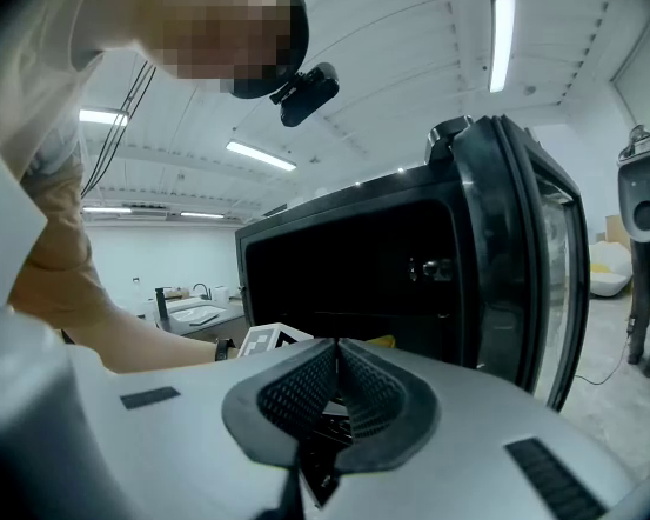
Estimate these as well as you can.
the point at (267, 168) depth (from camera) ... 320.9 centimetres
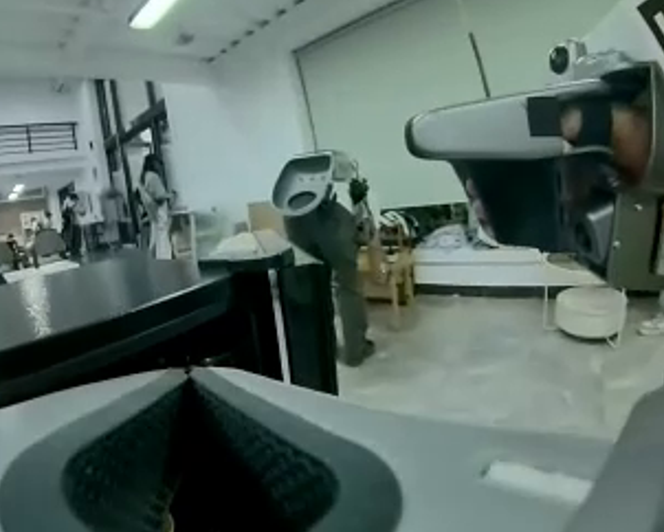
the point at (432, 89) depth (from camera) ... 274.5 centimetres
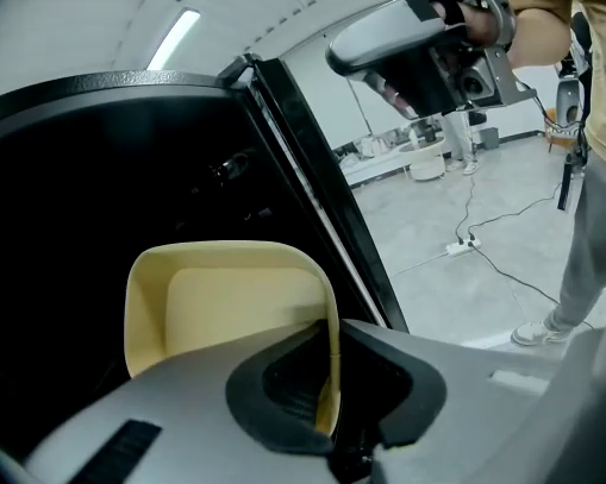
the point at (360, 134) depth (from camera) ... 248.7 centimetres
